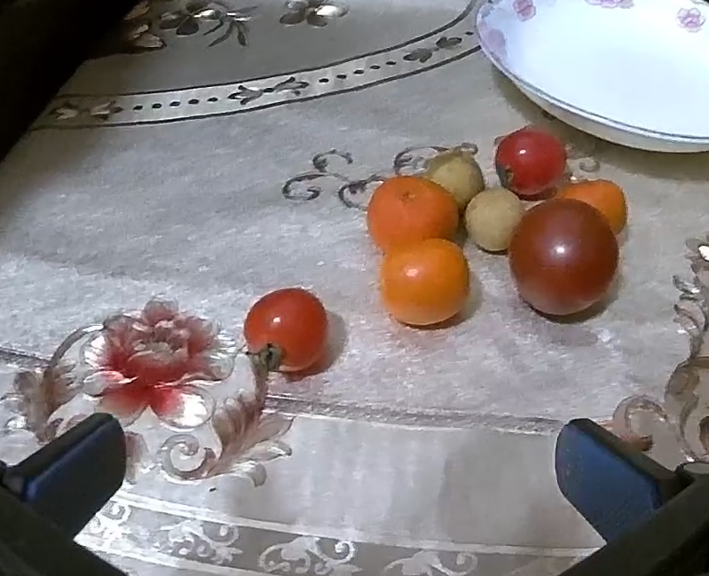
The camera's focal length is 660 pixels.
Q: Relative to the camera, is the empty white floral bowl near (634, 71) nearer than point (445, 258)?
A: no
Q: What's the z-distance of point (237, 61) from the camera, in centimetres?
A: 36.3 centimetres
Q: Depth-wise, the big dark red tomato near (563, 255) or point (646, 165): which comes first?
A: the big dark red tomato near (563, 255)
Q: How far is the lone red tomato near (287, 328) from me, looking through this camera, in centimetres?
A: 21.2 centimetres
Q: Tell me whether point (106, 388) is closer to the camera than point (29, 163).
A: yes
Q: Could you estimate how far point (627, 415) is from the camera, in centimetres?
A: 21.0 centimetres
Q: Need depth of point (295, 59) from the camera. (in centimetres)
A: 36.2 centimetres
